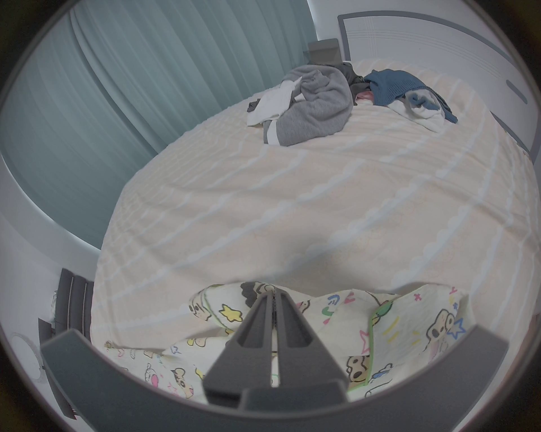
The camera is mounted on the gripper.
Tell me if point (x=294, y=285) is farther away than point (x=176, y=120). Reply YES or NO.

NO

Tell me if point (x=402, y=193) is farther away than point (x=398, y=259). Reply YES or NO.

YES

Tell me if point (x=197, y=333) is farther away than point (x=198, y=275). Reply YES or NO.

NO

If I'm looking through this camera, how far away is point (x=223, y=221)? Answer in millimetres.

228 mm

How far do you reckon point (x=398, y=259) is from point (x=197, y=333)? Answer in millimetres.

256 mm

